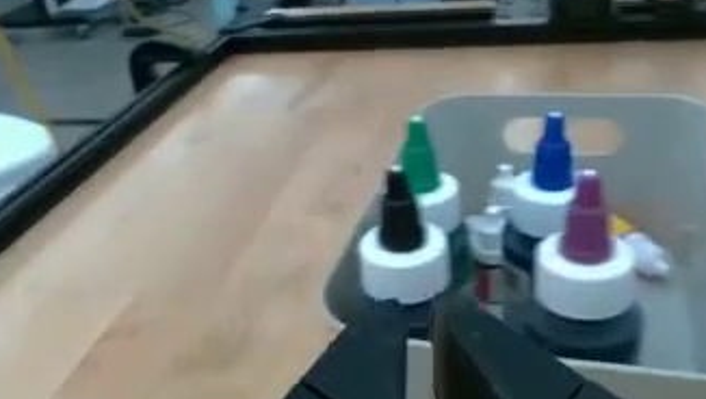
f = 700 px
real distance the point at (x=685, y=161) to the point at (x=700, y=217):
1.2 in
z offset the point at (x=356, y=44) from the point at (x=700, y=217):
15.5 in
the point at (x=141, y=339)/the point at (x=306, y=204) closer to camera:
the point at (x=141, y=339)
the point at (x=18, y=280) distance from lens:
16.1 in
more remote of the point at (x=685, y=161) and the point at (x=447, y=18):
the point at (x=447, y=18)
